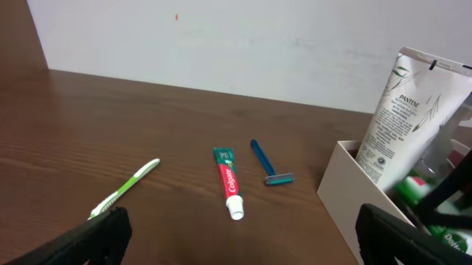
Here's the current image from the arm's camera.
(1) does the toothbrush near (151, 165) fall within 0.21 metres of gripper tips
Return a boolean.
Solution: False
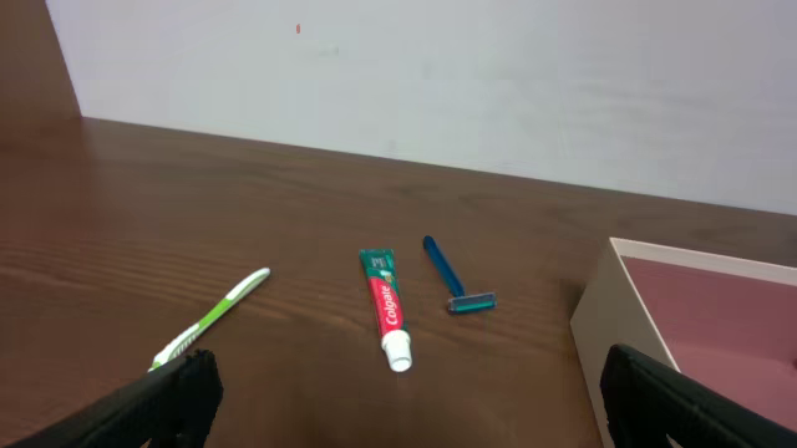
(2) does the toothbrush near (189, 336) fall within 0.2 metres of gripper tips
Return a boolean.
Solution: False
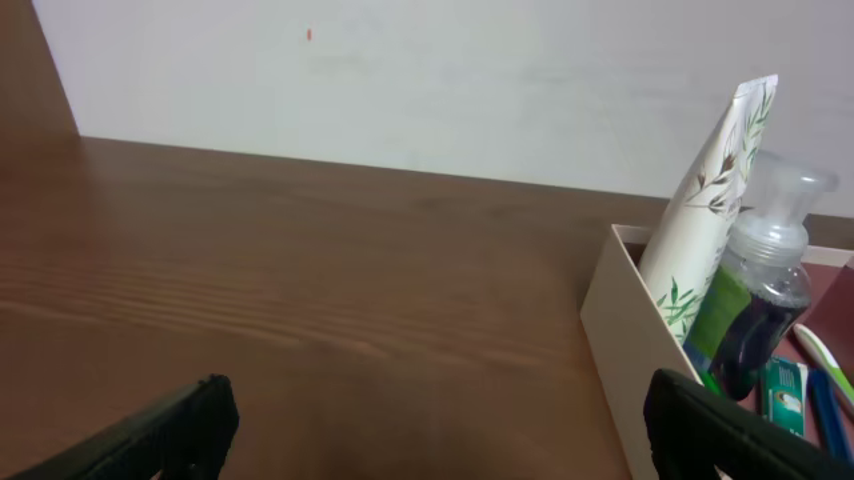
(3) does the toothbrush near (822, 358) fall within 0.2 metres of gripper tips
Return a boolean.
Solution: False
